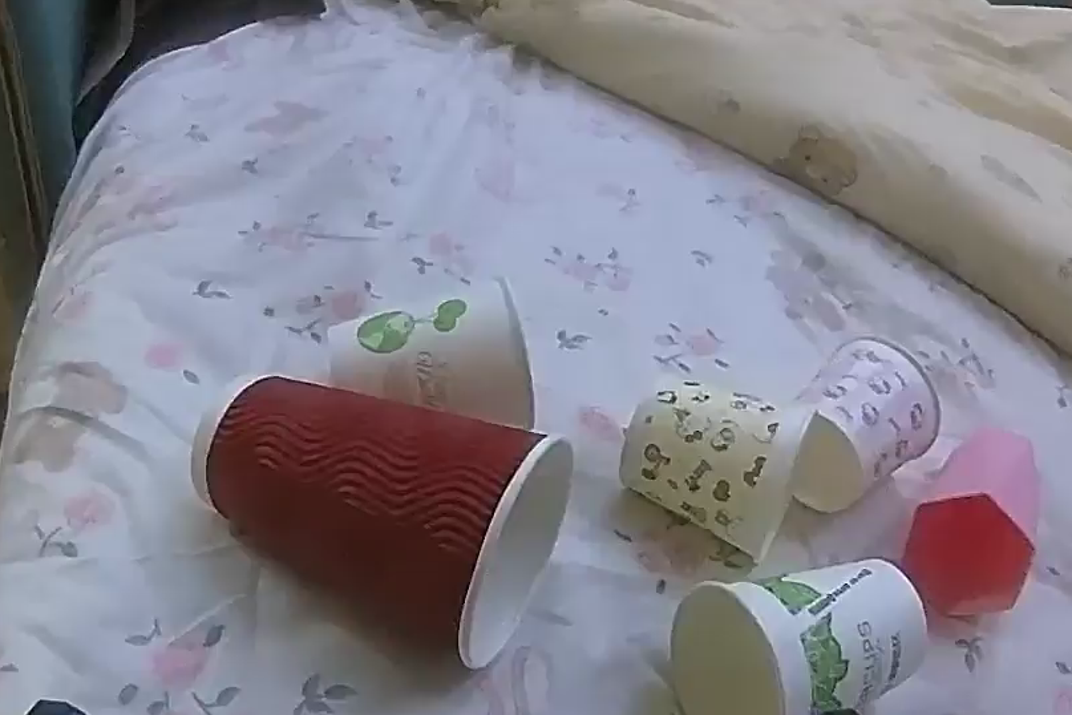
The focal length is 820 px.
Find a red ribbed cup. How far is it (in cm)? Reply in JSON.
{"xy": [420, 516], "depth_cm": 25.4}
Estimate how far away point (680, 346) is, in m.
0.435
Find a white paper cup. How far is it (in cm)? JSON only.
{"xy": [773, 654], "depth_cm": 23.7}
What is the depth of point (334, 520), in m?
0.271
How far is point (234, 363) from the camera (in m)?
0.386
